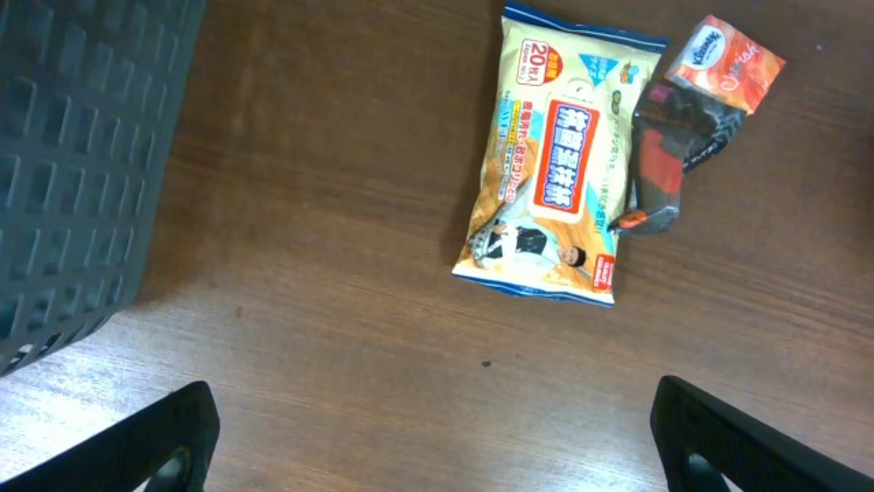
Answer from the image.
The approach-axis offset between the TCP and the yellow pack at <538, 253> is 24.2 centimetres.
To line up on the small orange packet at <724, 67>, the camera view shows the gripper should go up.
The approach depth from the fingertips to the dark small packet at <687, 125> is about 29.8 centimetres.
The gap between the jaw tips and the dark basket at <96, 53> is about 28.1 centimetres.
Relative to my fingers, the dark small packet at <687, 125> is on my right.
